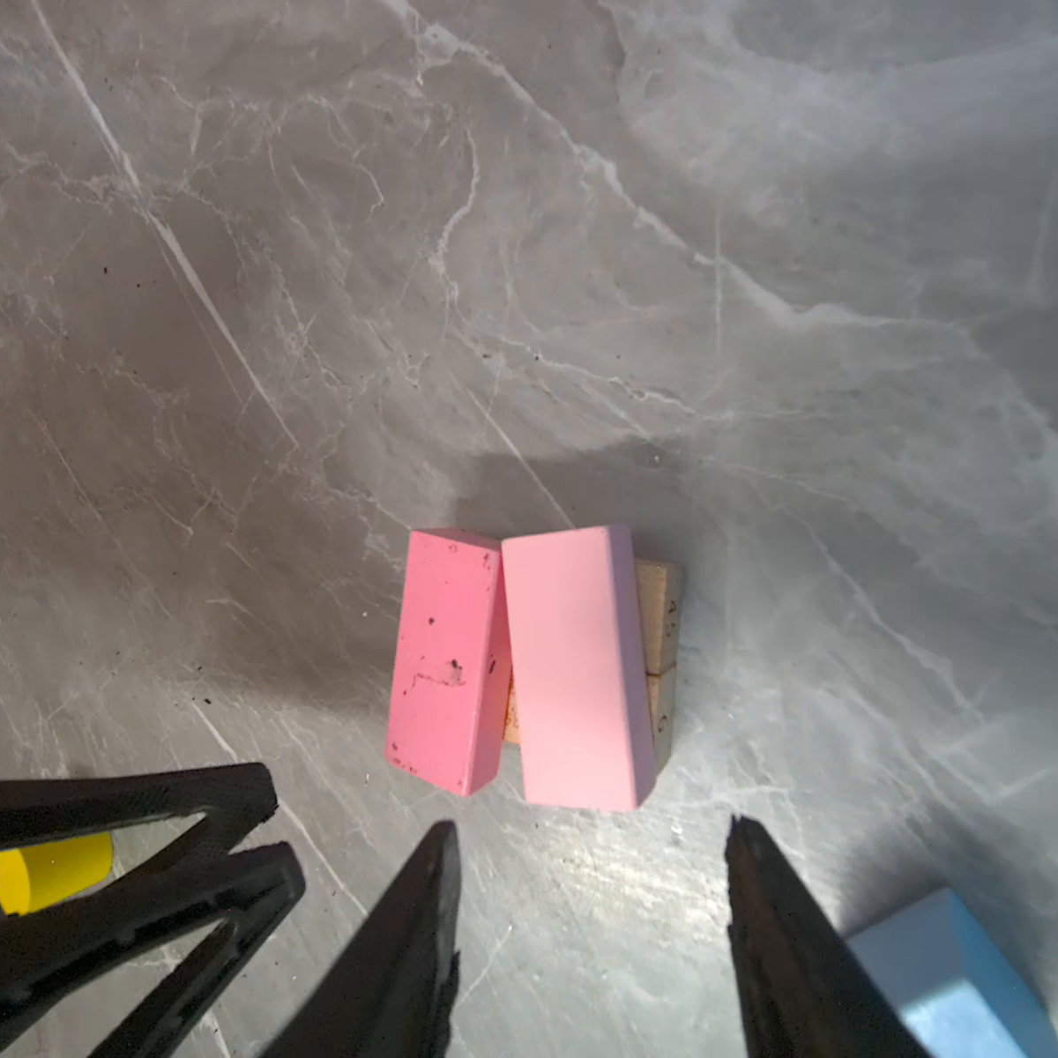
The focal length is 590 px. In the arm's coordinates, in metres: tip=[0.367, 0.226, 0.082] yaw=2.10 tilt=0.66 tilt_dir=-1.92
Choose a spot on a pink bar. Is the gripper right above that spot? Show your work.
Pink bar: at (588, 755)
Going straight down, the gripper lands at: (703, 724)
Error right in the image ≈ -0.019 m
Error up in the image ≈ -0.001 m
Image right, in the arm's axes = (cos(yaw), sin(yaw)) = (cos(2.10), sin(2.10)) = (-0.505, 0.863)
Image up, in the arm's axes = (-sin(yaw), cos(yaw)) = (-0.863, -0.505)
Move = error right × image right + error up × image up = -0.019 × (-0.505, 0.863) + (-0.001) × (-0.863, -0.505) = (0.010, -0.016) m
Goal = tip + move = (0.367, 0.226) + (0.010, -0.016) = (0.377, 0.210) m
Distance to move = √(0.010² + (-0.016)²) = 0.019 m
Lined up (within 0.02 m)? 0.019 < 0.02, so yes
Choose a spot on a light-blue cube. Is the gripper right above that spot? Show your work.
Light-blue cube: at (935, 964)
Going straight down, the gripper lands at: (703, 724)
Error right in the image ≈ 0.050 m
Error up in the image ≈ -0.031 m
Image right, in the arm's axes = (cos(yaw), sin(yaw)) = (cos(2.10), sin(2.10)) = (-0.505, 0.863)
Image up, in the arm's axes = (-sin(yaw), cos(yaw)) = (-0.863, -0.505)
Move = error right × image right + error up × image up = 0.050 × (-0.505, 0.863) + (-0.031) × (-0.863, -0.505) = (0.002, 0.059) m
Goal = tip + move = (0.367, 0.226) + (0.002, 0.059) = (0.369, 0.285) m
Distance to move = √(0.002² + 0.059²) = 0.059 m
Lined up (within 0.02 m)? 0.059 ≥ 0.02, so no
